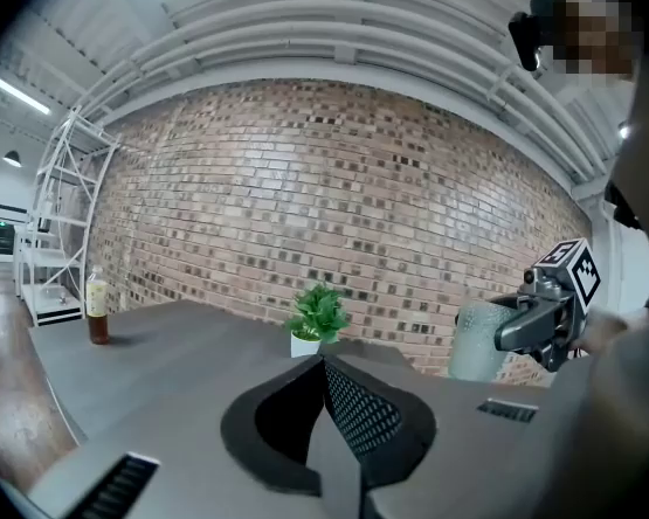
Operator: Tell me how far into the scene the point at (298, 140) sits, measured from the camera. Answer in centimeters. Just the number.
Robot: 89.7
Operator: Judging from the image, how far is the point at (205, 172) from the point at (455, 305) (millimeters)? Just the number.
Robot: 1660
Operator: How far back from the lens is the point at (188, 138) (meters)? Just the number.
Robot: 0.924
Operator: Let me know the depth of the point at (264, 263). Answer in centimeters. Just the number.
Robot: 86.6
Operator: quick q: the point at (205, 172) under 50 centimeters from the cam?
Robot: No.
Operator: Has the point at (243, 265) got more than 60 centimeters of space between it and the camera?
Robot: Yes.
